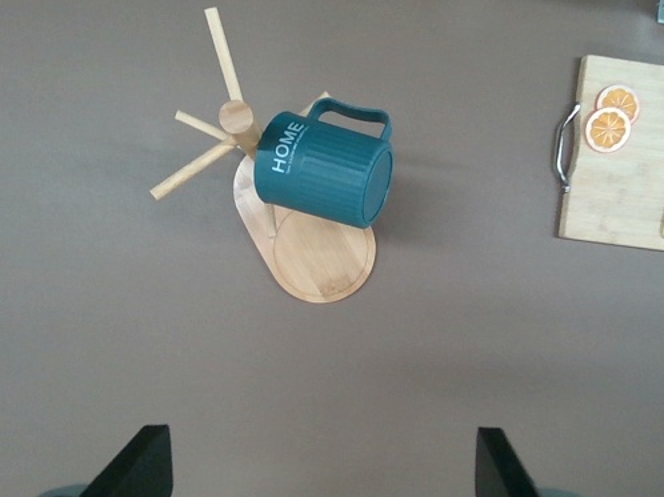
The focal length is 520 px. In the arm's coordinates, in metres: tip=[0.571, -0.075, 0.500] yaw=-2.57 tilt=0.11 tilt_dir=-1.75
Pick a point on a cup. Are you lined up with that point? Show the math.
Cup: pixel (320, 169)
Where the gripper would land: (320, 308)
Offset right in the image ≈ 0.002 m
Offset up in the image ≈ 0.134 m
Image right, in the arm's axes = (cos(yaw), sin(yaw)) = (cos(-2.57), sin(-2.57)) = (-0.841, -0.541)
Image up, in the arm's axes = (-sin(yaw), cos(yaw)) = (0.541, -0.841)
Move = offset right * image right + offset up * image up = 0.002 * (-0.841, -0.541) + 0.134 * (0.541, -0.841) = (0.071, -0.114) m
Target = tip + move = (0.571, -0.075) + (0.071, -0.114) = (0.642, -0.189) m
Length of the move = sqrt(0.071^2 + (-0.114)^2) = 0.134 m
Lined up (within 0.02 m)? 0.134 >= 0.02, so no
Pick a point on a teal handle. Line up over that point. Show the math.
Teal handle: pixel (323, 104)
Where the gripper would land: (320, 308)
Offset right in the image ≈ 0.006 m
Offset up in the image ≈ 0.197 m
Image right, in the arm's axes = (cos(yaw), sin(yaw)) = (cos(-2.57), sin(-2.57)) = (-0.841, -0.541)
Image up, in the arm's axes = (-sin(yaw), cos(yaw)) = (0.541, -0.841)
Move = offset right * image right + offset up * image up = 0.006 * (-0.841, -0.541) + 0.197 * (0.541, -0.841) = (0.102, -0.169) m
Target = tip + move = (0.571, -0.075) + (0.102, -0.169) = (0.673, -0.244) m
Length of the move = sqrt(0.102^2 + (-0.169)^2) = 0.197 m
Already lined up (within 0.02 m)? 0.197 >= 0.02, so no
